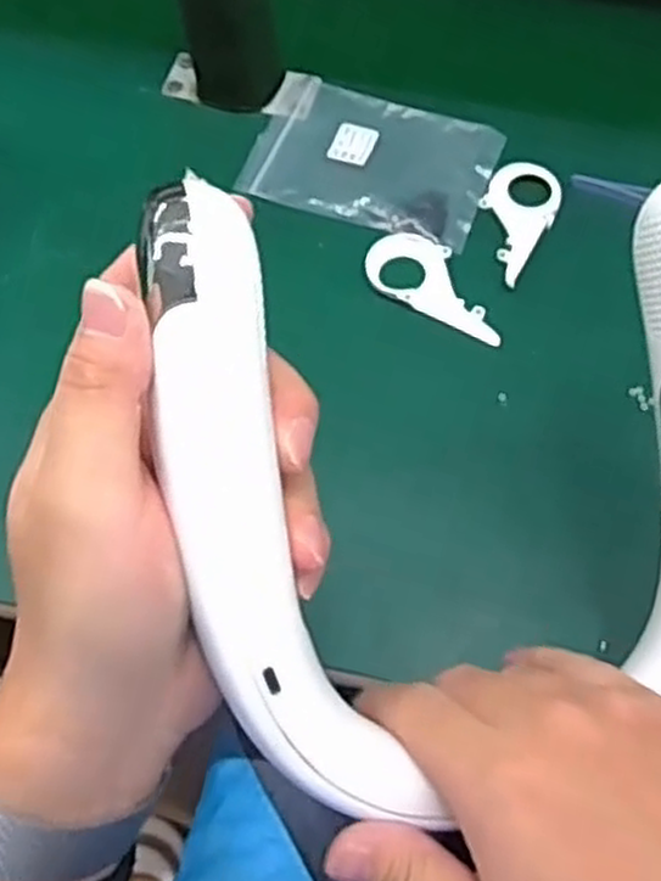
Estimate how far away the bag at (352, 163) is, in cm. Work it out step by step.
Opposite edges: (261, 131), (483, 194)
Physical size ≈ 14.7 cm
Size in pixels = √((483 - 261)² + (194 - 131)²) = 231 px
Focal length ≈ 910 px
Depth = focal length × physical size / size in pixels = 910 × 14.7 / 231 = 57.9 cm
